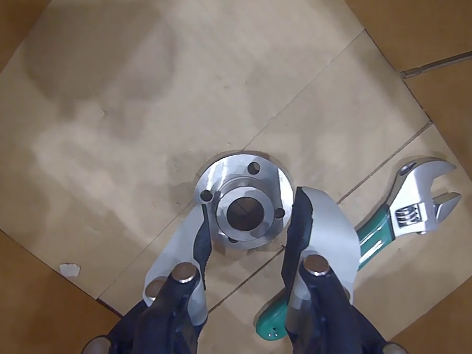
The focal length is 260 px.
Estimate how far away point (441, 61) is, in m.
0.102
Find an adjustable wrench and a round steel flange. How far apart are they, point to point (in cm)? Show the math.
Adjustable wrench: at (403, 216), depth ≈ 14.6 cm
Round steel flange: at (241, 205), depth ≈ 14.2 cm
Difference across the image ≈ 9.5 cm
Depth difference = 14.6 - 14.2 = 0.4 cm
Total distance = √(difference across the image² + depth difference²) = √(9.5² + 0.4²) = 9.5 cm
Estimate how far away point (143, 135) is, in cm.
13.6
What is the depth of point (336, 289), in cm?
7.9
